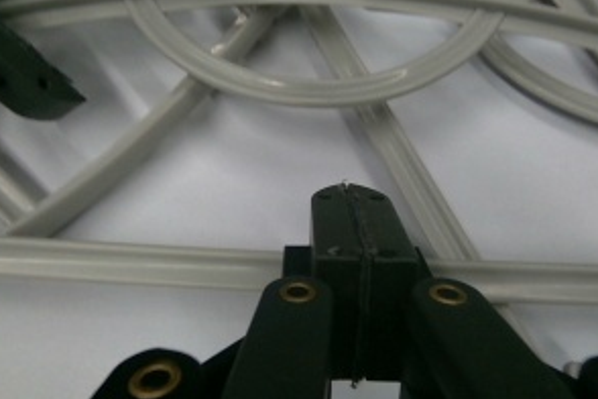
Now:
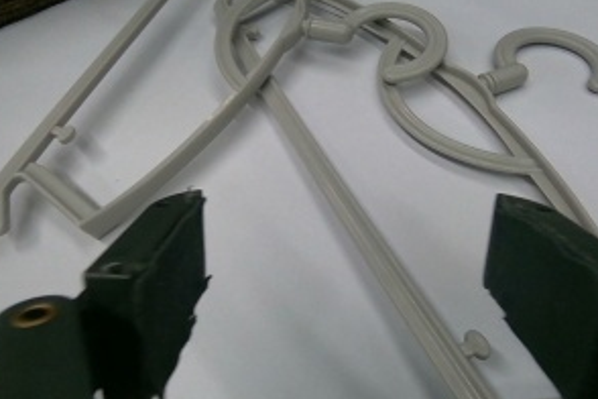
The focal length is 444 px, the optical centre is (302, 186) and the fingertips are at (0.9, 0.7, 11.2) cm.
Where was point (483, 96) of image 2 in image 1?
[593, 14]
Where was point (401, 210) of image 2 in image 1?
[479, 173]
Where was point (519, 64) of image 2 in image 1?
out of view
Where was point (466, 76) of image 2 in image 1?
out of view
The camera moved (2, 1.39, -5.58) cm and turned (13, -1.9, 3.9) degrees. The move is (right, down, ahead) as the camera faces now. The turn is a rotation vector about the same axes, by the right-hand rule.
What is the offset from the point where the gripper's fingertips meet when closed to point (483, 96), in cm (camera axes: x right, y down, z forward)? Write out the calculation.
In image 1: (593, 14)
Lens distortion: small
Corrected for the turn = (593, 14) rotated by (-13, 1.9, -3.9) degrees = (586, 101)
Shift in x = 586 - 483 = 103 px
Pixels from centre = 586 - 302 = 284 px
Depth = (focal length · move right - pixels from centre · move ahead) / shift = (444 · 2 - 284 · (-5.58)) / 103 = (888 - (-1584.72)) / 103 = 2472.72 / 103 = 24.0 cm
Right of the camera = (x - centre x) · depth / focal length = (483 - 302) · 24.0 / 444 = 9.8 cm
Down from the camera = (y - centre y) · depth / focal length = (96 - 186) · 24.0 / 444 = -4.9 cm
Offset = (right, down, depth) - fingertips = (9.8, -4.9, 24.0) - (0.9, 0.7, 11.2) = (8.9, -5.6, 12.8) cm
If I closed now, would that point be between the fingertips? no
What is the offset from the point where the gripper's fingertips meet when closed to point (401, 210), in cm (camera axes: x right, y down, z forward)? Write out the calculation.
In image 1: (479, 173)
Lens distortion: small
Corrected for the turn = (479, 173) rotated by (-13, 1.9, -3.9) degrees = (502, 262)
Shift in x = 502 - 401 = 101 px
Pixels from centre = 502 - 302 = 200 px
Depth = (focal length · move right - pixels from centre · move ahead) / shift = (444 · 2 - 200 · (-5.58)) / 101 = (888 - (-1116)) / 101 = 2004 / 101 = 19.8 cm
Right of the camera = (x - centre x) · depth / focal length = (401 - 302) · 19.8 / 444 = 4.4 cm
Down from the camera = (y - centre y) · depth / focal length = (210 - 186) · 19.8 / 444 = 1.1 cm
Offset = (right, down, depth) - fingertips = (4.4, 1.1, 19.8) - (0.9, 0.7, 11.2) = (3.5, 0.4, 8.6) cm
If I closed now, would that point be between the fingertips? no
